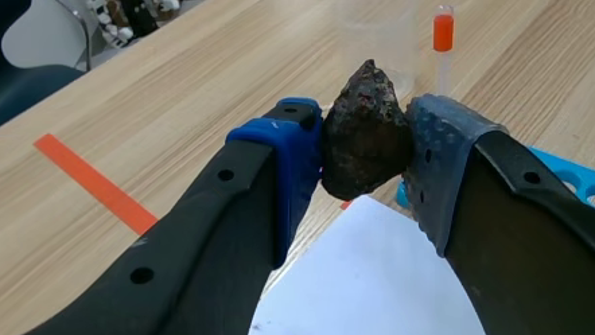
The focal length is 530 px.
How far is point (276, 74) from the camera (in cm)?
57.2
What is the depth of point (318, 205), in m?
0.428
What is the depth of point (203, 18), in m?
0.689
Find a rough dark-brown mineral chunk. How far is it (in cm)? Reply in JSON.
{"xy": [366, 129], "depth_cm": 14.2}
